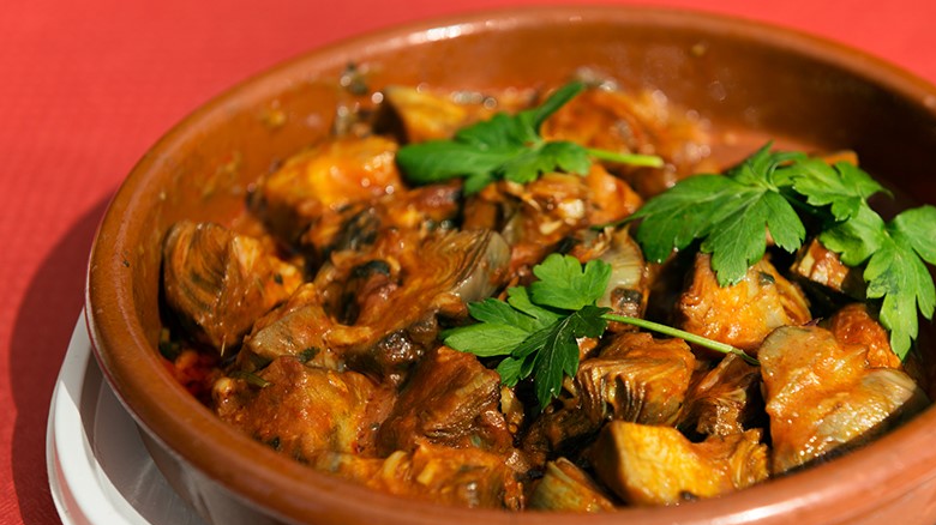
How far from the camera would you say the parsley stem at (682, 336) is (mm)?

284 mm

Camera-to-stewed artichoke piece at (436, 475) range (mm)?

261 mm

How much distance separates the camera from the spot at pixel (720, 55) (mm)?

362 mm

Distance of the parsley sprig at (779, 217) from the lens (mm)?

296 mm

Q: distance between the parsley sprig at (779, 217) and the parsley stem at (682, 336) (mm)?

29 mm

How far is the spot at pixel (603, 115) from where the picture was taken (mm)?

350 mm

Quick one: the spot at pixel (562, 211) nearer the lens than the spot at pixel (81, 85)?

yes

